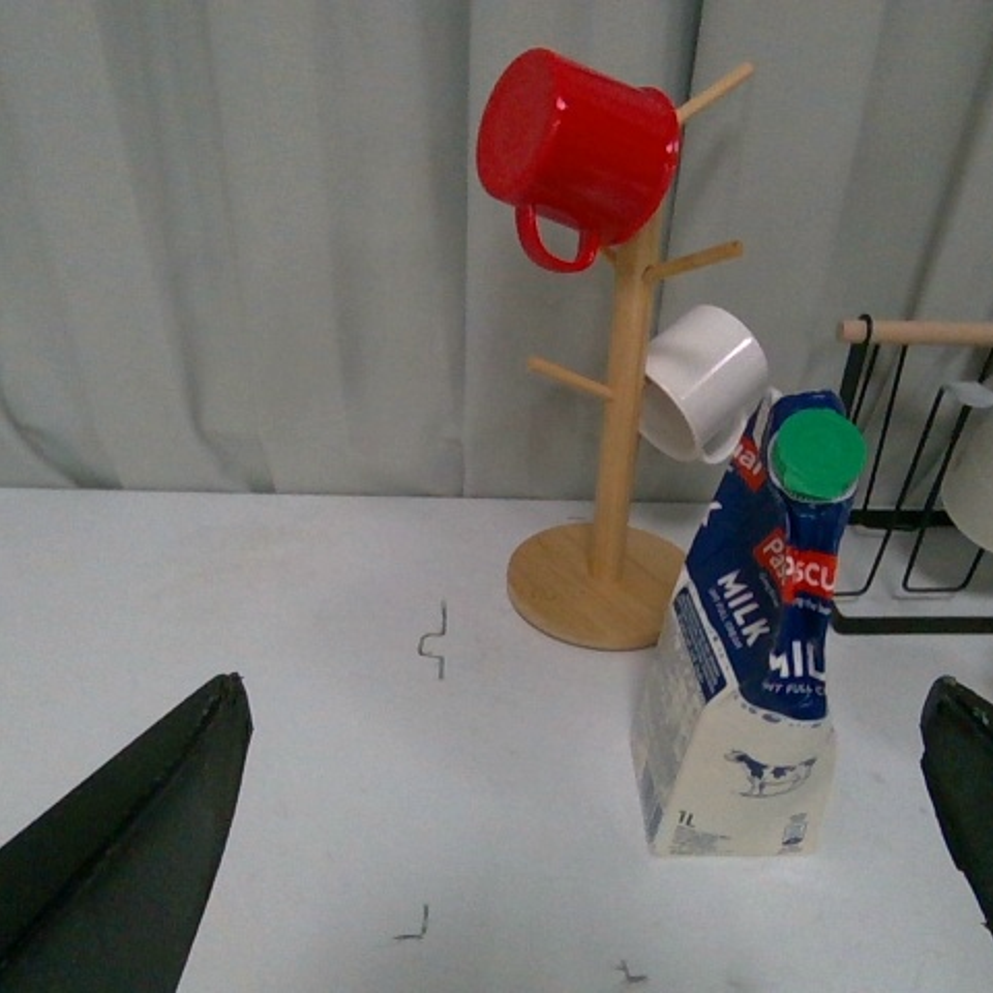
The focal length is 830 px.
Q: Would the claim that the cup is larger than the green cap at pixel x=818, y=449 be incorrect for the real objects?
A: no
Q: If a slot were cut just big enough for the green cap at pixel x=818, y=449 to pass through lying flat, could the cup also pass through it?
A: no
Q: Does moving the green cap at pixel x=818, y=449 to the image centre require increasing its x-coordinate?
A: no
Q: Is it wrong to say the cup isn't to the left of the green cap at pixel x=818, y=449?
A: yes
